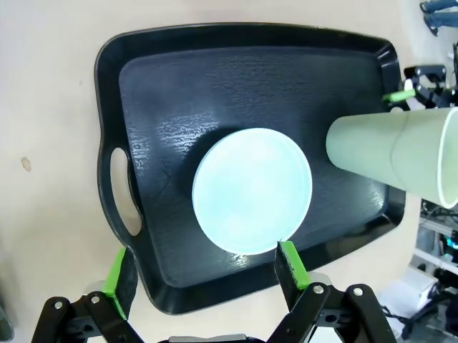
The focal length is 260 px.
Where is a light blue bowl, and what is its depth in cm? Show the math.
Position in the image: (252, 189)
Endpoints: (252, 128), (252, 254)
Size in pixels = 254 - 128 = 126 px
Physical size: about 11.3 cm
Distance from the camera = focal length * physical size / size in pixels = 260 * 11.3 / 126 = 23.3 cm
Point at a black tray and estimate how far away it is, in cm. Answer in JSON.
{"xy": [179, 107], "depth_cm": 24.3}
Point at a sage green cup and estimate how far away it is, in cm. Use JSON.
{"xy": [401, 154], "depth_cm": 18.7}
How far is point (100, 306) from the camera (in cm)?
8.8
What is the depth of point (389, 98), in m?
0.240
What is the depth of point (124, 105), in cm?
22.8
